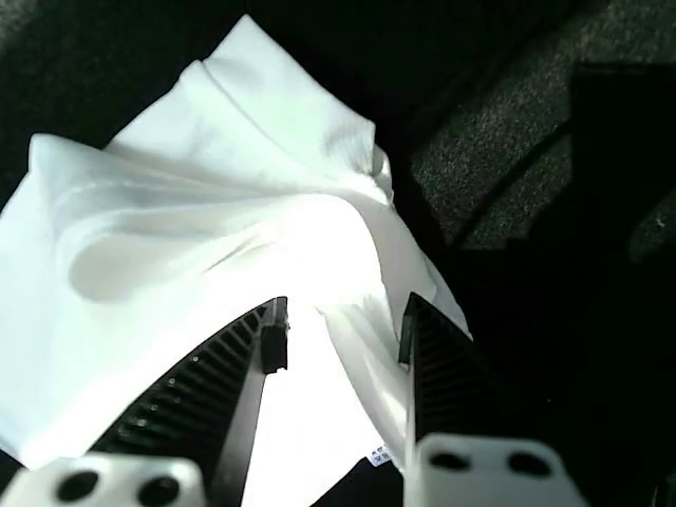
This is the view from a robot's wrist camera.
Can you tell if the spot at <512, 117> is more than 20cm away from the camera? No.
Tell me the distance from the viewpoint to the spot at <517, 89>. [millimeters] About 141mm.
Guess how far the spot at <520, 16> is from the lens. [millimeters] About 135mm.
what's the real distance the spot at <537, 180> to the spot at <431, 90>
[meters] About 0.044m.
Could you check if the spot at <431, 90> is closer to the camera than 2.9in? No.
